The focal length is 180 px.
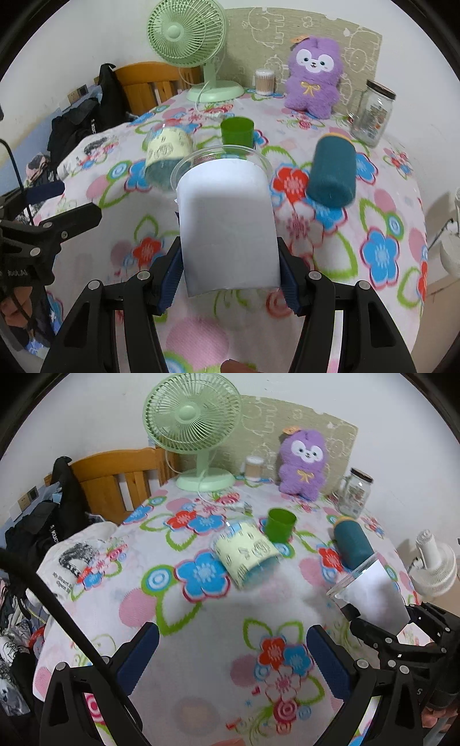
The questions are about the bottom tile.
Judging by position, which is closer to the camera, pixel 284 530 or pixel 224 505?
pixel 284 530

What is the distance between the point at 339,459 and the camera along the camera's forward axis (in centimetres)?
40.2

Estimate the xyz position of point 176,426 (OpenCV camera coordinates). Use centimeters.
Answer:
(-11.4, -30.2, 25.6)

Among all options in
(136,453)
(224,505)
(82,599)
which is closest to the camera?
(82,599)

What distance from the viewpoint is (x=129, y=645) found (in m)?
0.077

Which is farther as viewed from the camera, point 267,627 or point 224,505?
point 224,505

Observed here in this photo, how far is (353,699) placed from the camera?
0.140 ft

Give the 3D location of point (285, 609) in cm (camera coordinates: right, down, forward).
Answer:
(7.1, 4.7, 22.0)

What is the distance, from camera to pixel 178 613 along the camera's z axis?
207mm

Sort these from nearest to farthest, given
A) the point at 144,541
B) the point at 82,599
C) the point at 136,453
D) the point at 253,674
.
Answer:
the point at 253,674 < the point at 82,599 < the point at 144,541 < the point at 136,453

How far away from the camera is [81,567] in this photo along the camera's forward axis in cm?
34.3

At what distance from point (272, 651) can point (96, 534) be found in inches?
23.87

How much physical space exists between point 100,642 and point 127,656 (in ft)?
0.520

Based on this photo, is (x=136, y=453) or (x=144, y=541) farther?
(x=136, y=453)

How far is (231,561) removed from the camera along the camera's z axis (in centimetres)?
20.6

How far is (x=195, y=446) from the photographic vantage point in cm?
31.2

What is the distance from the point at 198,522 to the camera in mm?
329

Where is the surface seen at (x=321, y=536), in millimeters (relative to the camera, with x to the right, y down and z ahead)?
(190, -78, 333)

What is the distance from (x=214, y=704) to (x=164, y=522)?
0.320 meters

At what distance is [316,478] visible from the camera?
394 millimetres

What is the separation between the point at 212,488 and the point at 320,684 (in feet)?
1.534

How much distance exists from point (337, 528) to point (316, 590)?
0.156 m

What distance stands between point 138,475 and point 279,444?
0.509 m
